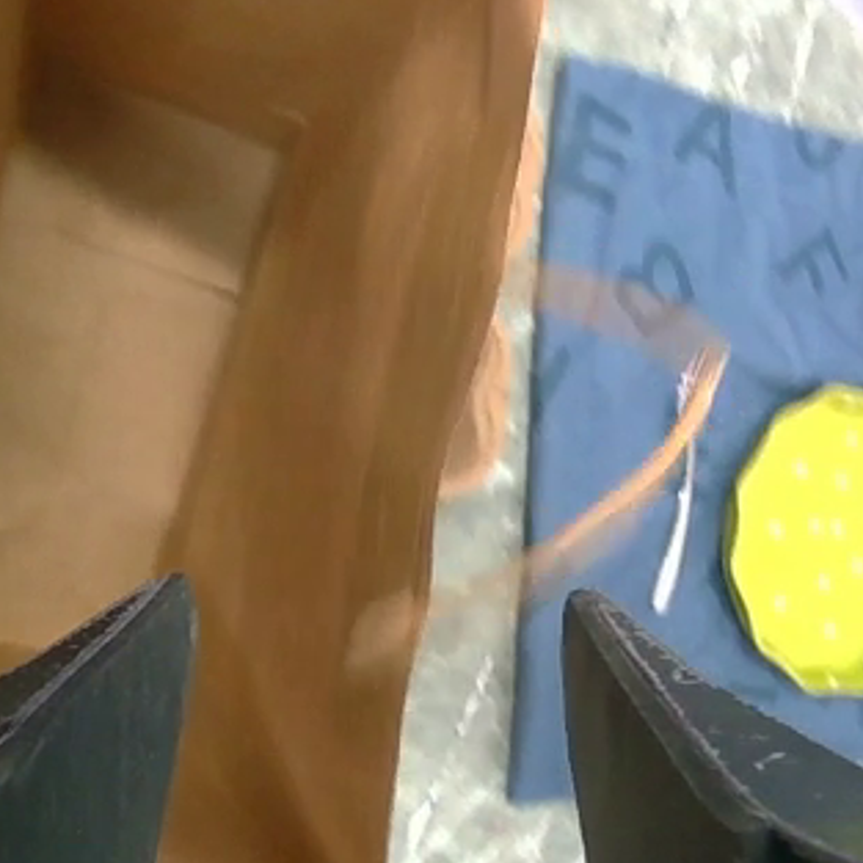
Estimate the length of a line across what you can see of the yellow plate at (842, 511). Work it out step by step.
Actual size ≈ 19.8 cm
Opposite edges: (830, 694), (850, 386)
Size in pixels = √((850 - 830)² + (694 - 386)²) = 309 px
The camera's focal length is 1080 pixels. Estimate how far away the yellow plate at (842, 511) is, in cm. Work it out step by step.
Depth = focal length × actual size / size in pixels = 1080 × 19.8 / 309 = 69.2 cm
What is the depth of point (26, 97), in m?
0.470
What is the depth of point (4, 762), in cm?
8.5
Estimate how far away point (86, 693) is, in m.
0.105
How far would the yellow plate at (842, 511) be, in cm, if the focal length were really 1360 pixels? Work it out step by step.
Depth = focal length × actual size / size in pixels = 1360 × 19.8 / 309 = 87.1 cm
